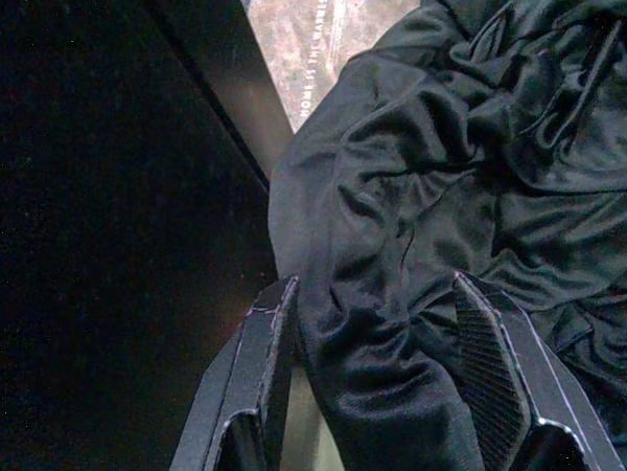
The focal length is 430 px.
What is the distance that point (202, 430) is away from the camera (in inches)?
2.64

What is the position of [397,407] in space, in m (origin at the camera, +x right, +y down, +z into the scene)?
(0.031, 0.063, 0.155)

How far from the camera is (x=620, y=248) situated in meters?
0.20

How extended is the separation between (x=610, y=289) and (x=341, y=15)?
2.489 ft

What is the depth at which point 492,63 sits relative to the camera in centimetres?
19.0

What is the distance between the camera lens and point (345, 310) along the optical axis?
16.6cm

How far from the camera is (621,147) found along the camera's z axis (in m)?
0.20

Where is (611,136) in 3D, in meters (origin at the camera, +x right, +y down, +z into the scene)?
(0.142, -0.047, 0.197)

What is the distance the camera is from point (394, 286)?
0.19 metres

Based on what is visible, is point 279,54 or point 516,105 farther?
point 279,54

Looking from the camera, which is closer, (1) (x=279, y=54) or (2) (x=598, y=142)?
(2) (x=598, y=142)

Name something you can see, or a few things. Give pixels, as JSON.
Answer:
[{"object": "dark wall panel", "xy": [110, 226]}]

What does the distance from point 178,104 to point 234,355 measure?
20.5 centimetres

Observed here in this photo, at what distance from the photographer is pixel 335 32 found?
2.640 feet

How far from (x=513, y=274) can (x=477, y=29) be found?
4.95 inches

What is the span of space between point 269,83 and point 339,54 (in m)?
0.46

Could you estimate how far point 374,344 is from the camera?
16.5 centimetres

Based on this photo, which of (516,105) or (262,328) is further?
(516,105)
